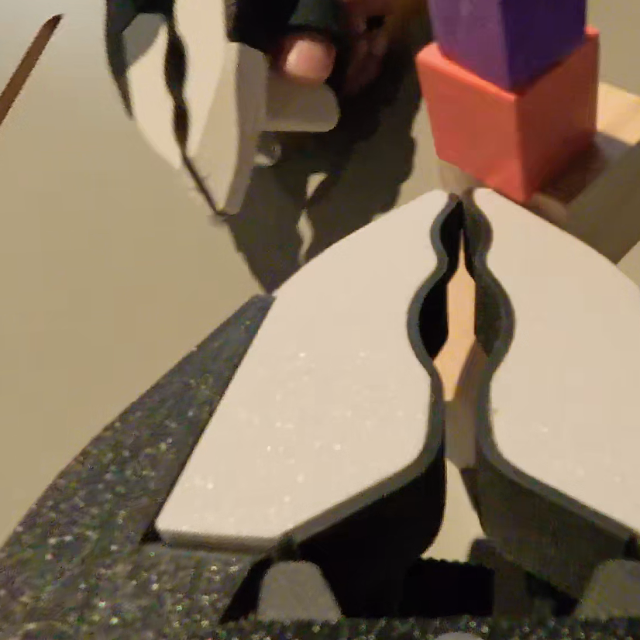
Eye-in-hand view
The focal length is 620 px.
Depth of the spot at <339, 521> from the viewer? approximately 6.9 centimeters
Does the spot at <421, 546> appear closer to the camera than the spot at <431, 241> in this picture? yes
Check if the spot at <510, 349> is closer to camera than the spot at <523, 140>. yes
